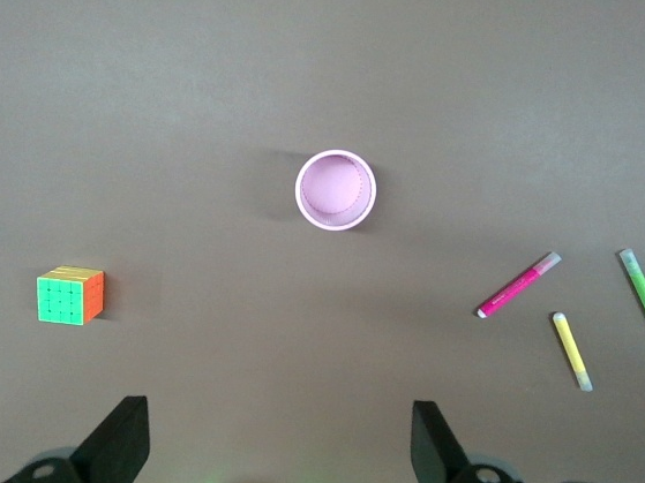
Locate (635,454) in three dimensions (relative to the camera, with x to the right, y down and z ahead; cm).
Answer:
(48.5, 33.2, 69.3)

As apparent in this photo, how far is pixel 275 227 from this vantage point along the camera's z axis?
610 mm

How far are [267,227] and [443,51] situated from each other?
31.9cm

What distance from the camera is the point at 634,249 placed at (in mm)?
631

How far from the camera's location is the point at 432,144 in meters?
0.595

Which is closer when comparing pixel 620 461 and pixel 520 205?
pixel 520 205

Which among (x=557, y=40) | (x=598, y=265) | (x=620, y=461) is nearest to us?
(x=557, y=40)

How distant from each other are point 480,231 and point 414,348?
19.2 cm

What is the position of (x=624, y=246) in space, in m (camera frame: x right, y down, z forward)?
(0.419, 0.007, 0.629)

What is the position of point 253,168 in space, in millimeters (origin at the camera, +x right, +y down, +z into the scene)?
(-92, -96, 594)

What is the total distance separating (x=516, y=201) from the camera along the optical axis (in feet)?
2.012

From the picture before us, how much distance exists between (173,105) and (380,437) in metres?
0.563

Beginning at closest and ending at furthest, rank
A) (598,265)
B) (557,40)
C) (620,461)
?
(557,40), (598,265), (620,461)

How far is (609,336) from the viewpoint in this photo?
655 mm

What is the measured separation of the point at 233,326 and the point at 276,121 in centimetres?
29.1

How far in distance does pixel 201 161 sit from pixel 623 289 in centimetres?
61.5

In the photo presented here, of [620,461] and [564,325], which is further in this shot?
[620,461]

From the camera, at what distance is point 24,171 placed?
0.585 metres

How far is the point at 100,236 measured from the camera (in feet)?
1.985

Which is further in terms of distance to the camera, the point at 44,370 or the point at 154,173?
the point at 44,370

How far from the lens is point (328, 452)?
680 millimetres

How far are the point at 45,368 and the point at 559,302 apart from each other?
0.757 m

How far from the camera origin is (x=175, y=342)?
2.096 ft
